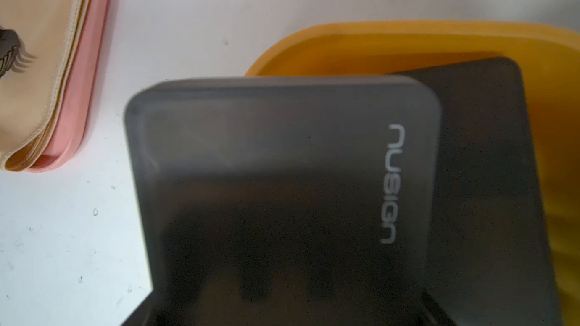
| the pink case at (64, 143) L/R | Left. |
| the pink case at (64, 143) z-depth | 21.1 cm. |
